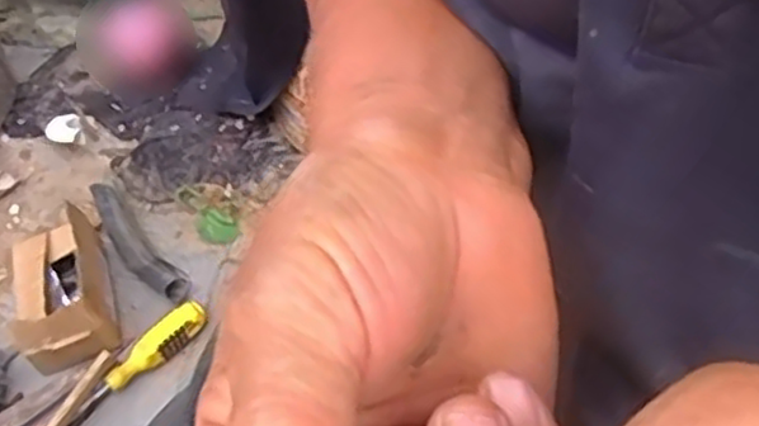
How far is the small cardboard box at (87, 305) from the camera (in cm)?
79.6
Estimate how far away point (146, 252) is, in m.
0.867
